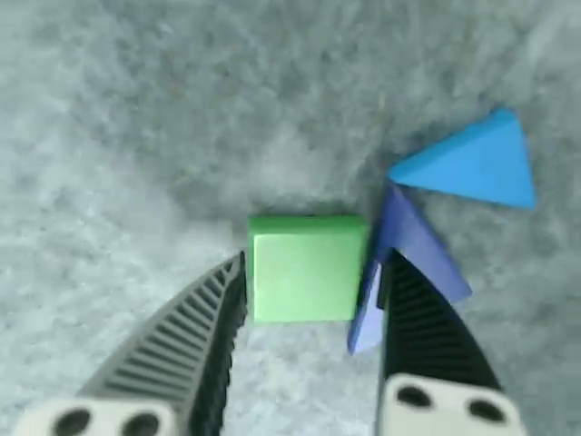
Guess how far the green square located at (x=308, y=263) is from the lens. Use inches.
~4.8in

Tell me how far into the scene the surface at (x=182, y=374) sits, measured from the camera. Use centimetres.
~8.3cm

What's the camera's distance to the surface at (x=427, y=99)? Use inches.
~4.3in

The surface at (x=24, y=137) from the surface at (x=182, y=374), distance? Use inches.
~3.0in

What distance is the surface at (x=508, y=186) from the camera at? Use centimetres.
~11.8cm

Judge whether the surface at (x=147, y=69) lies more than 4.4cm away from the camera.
yes

